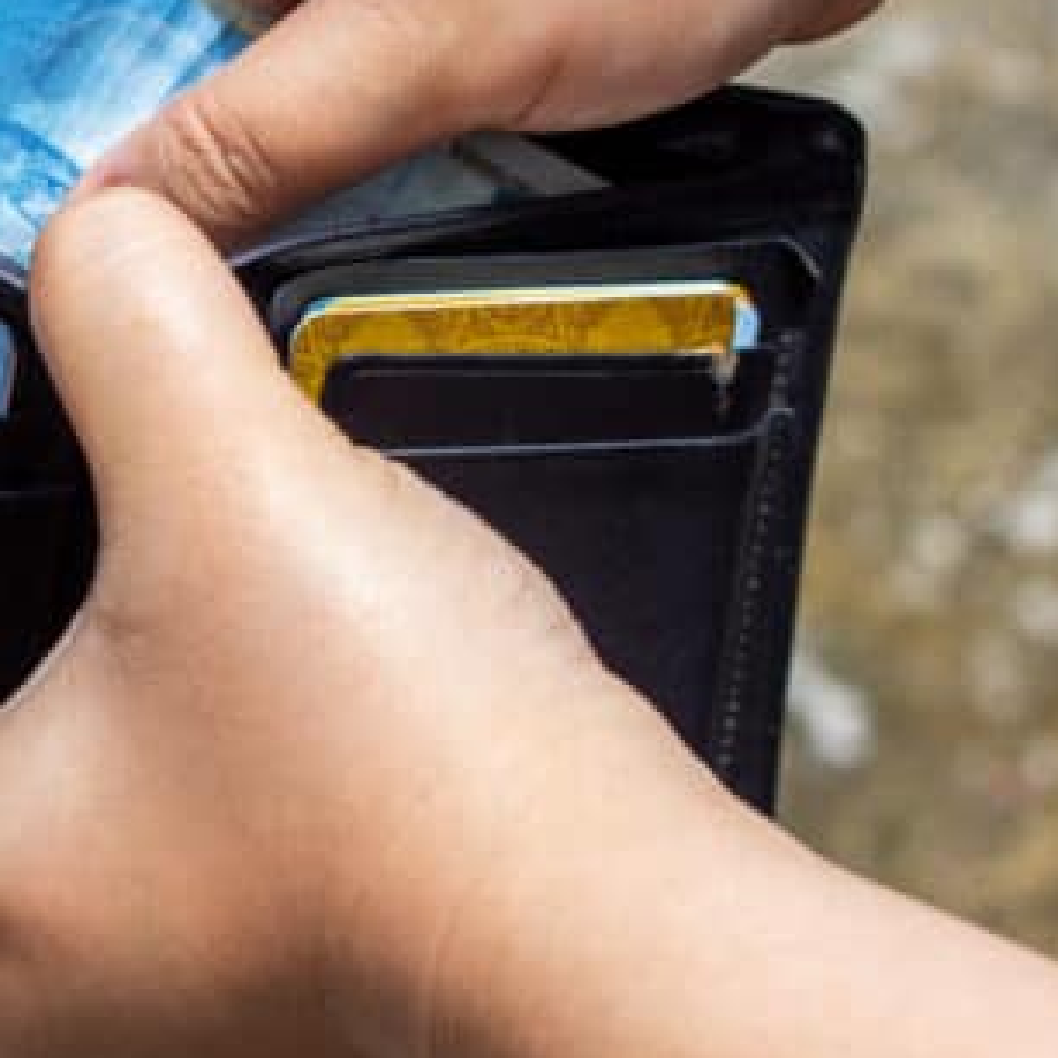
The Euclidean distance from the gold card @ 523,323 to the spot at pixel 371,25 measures 5.3 cm.
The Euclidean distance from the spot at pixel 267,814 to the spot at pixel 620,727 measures 5.0 cm.
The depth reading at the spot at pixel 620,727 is 49.9 cm.
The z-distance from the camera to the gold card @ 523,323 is 57.9 cm.
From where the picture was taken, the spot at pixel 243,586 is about 50.8 cm away.
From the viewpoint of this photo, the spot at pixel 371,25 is 57.6 cm away.
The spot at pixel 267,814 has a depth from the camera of 50.8 cm.
